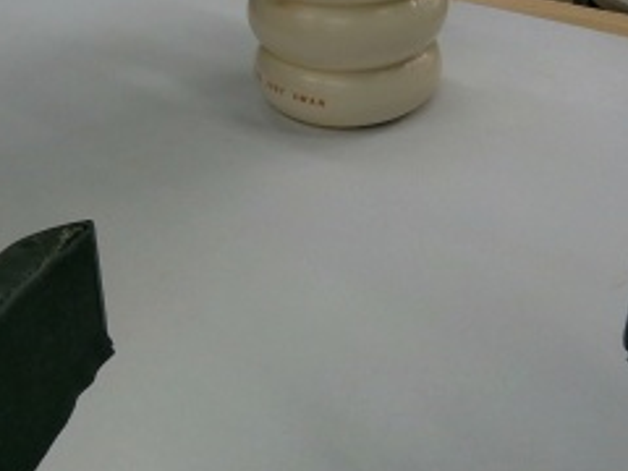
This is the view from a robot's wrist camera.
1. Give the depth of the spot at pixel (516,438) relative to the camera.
0.168 metres.
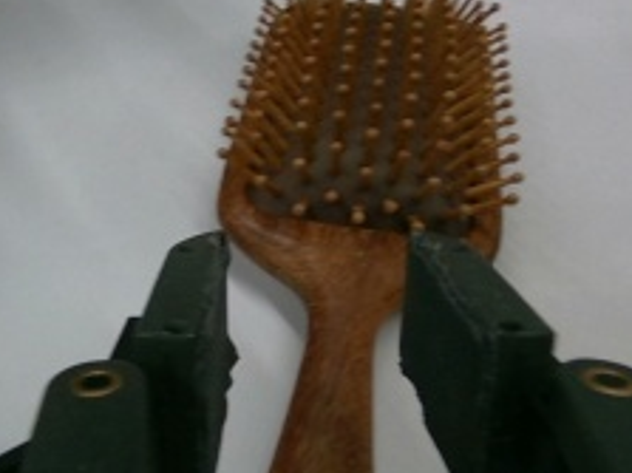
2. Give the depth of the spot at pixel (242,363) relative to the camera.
0.160 metres.
